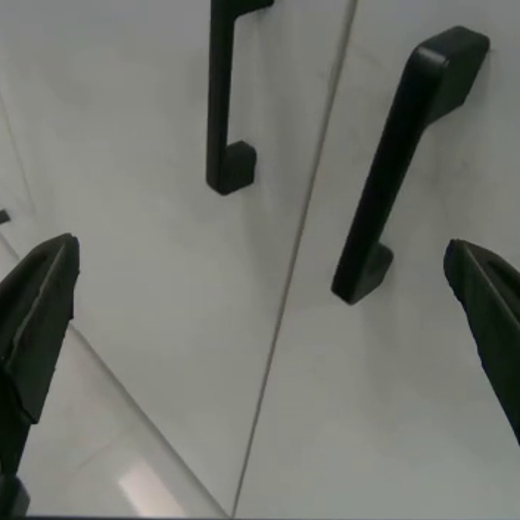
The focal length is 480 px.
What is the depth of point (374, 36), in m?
0.152
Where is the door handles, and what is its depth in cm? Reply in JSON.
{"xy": [401, 161], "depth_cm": 14.2}
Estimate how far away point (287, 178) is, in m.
0.210
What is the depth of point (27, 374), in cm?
9.3
